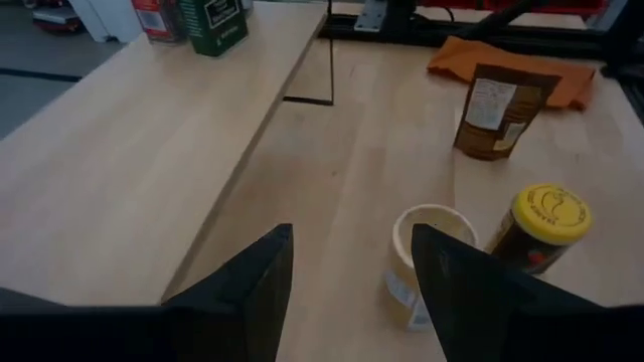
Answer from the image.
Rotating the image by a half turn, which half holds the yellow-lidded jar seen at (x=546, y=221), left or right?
left
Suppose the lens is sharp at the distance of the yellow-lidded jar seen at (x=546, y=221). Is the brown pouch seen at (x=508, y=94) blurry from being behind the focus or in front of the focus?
behind the focus
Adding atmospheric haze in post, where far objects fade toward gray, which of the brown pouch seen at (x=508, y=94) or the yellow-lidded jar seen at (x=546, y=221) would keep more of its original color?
the yellow-lidded jar
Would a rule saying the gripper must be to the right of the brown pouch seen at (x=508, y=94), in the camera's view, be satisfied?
no
